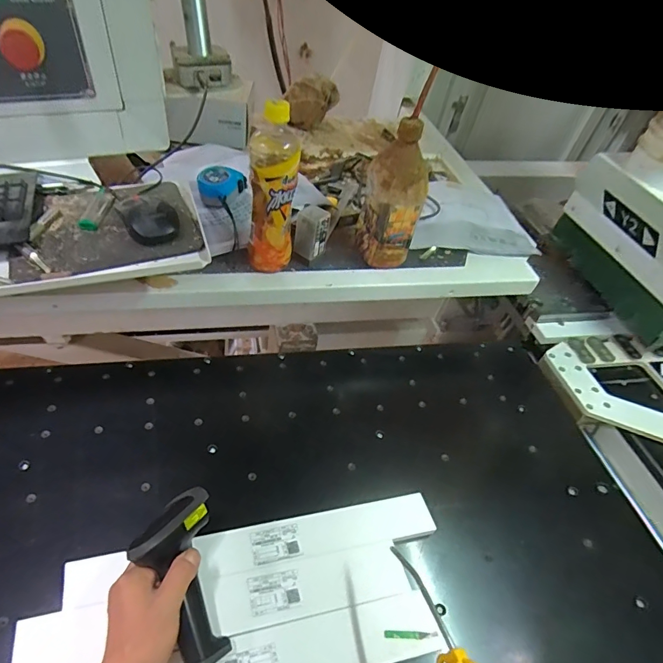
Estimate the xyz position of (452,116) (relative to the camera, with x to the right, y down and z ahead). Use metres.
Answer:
(0.359, -0.655, 1.501)

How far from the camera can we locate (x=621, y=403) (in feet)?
2.481

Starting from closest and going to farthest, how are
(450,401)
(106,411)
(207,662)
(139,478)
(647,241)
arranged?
(207,662), (139,478), (106,411), (450,401), (647,241)

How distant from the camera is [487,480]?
617 millimetres

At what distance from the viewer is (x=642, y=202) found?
2.555ft

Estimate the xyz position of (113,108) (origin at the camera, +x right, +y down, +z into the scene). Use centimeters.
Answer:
(-28.7, -28.4, 56.3)

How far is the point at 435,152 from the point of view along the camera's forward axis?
3.473 feet

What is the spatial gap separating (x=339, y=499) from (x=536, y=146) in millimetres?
1550

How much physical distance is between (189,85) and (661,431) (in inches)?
34.82

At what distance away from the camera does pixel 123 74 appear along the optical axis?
54.9 cm

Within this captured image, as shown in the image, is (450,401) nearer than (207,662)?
No

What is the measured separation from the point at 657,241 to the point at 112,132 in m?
0.836

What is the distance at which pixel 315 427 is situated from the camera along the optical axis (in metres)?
0.634

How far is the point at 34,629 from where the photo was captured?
36.6 cm

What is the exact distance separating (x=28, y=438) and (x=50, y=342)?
496 millimetres

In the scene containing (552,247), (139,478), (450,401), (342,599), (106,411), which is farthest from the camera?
(552,247)

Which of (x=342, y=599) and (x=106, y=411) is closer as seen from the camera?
(x=342, y=599)

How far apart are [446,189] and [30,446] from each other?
2.737ft

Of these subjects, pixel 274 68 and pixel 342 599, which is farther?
pixel 274 68

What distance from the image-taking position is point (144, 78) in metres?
0.555

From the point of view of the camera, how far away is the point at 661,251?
2.531 ft

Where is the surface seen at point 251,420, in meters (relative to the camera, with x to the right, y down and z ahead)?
(-0.123, 0.138, 0.619)

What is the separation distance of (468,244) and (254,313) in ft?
1.620
